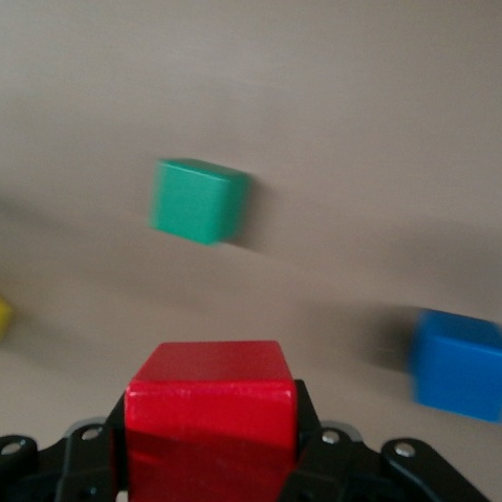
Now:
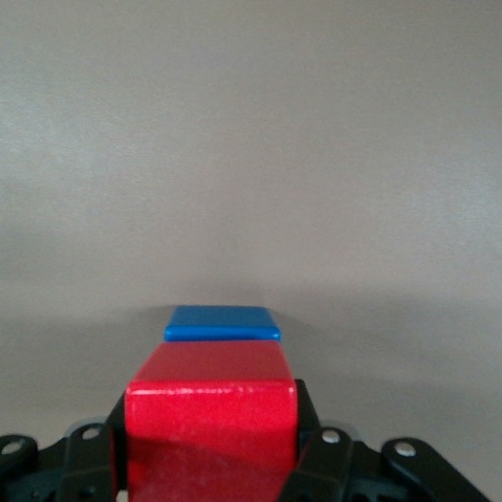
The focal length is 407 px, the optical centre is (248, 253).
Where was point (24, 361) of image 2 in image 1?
[307, 322]
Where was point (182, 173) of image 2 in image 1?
[450, 212]
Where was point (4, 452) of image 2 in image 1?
on the gripper
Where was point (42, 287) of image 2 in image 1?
[328, 277]
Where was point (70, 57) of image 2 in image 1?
[379, 115]
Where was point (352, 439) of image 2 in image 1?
on the gripper
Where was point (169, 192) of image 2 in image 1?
[436, 224]
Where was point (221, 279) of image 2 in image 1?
[464, 295]
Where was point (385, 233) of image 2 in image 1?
out of view
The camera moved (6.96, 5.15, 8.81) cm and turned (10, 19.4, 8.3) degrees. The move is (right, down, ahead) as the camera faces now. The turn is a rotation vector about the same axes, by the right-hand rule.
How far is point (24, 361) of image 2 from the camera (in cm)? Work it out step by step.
In image 1: (307, 322)
Lens distortion: small
With the camera's turn undone = (307, 322) rotated by (-10, -19.4, -8.3) degrees = (183, 399)
Shift in x = 183 - 24 = 159 px
Pixels from centre = 183 - 248 = -65 px
Depth = (focal length * move right - pixels from centre * move ahead) / shift = (407 * 6.96 - (-65) * 8.81) / 159 = (2832.72 - (-572.65)) / 159 = 3405.37 / 159 = 21.4 cm
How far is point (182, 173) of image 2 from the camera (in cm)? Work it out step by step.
In image 1: (450, 212)
Lens distortion: small
With the camera's turn undone = (450, 212) rotated by (-10, -19.4, -8.3) degrees = (295, 268)
Shift in x = 295 - 182 = 113 px
Pixels from centre = 295 - 248 = 47 px
Depth = (focal length * move right - pixels from centre * move ahead) / shift = (407 * 6.96 - 47 * 8.81) / 113 = (2832.72 - 414.07) / 113 = 2418.65 / 113 = 21.4 cm
